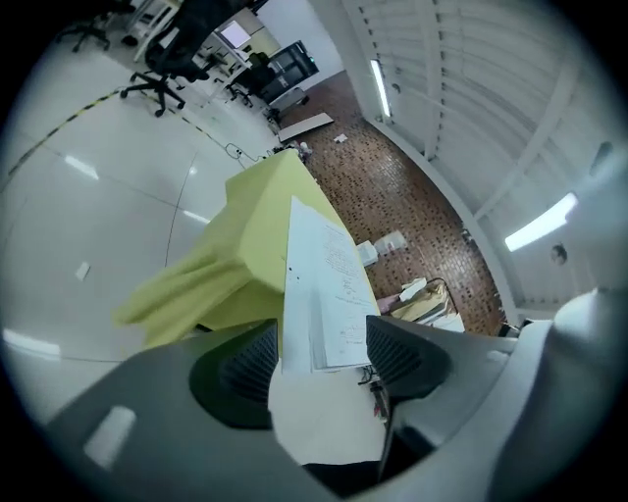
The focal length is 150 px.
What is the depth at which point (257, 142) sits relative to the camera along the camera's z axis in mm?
2283

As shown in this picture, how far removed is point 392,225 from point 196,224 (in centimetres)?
267.6

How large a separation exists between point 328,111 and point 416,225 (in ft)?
15.945

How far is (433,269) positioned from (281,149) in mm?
3740

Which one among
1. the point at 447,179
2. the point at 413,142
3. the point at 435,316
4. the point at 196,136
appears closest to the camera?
the point at 196,136

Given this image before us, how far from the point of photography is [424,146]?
244.8 centimetres

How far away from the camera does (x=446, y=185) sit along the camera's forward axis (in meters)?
2.126

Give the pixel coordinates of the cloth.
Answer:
(255,225)

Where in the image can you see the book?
(328, 276)

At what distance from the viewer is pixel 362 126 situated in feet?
10.793

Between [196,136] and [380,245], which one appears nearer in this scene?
[196,136]

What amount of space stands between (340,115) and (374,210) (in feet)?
12.197

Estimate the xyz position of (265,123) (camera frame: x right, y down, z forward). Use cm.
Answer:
(-150.4, -366.7, 346.3)

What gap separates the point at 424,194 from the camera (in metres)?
2.295

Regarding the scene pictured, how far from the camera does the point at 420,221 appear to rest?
223.8 cm

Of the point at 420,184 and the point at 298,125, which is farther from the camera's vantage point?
the point at 298,125

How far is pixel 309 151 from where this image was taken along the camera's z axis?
367.6cm

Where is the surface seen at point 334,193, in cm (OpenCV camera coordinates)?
(37.1, -118.1, 309.4)

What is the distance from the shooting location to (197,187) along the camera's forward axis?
882mm
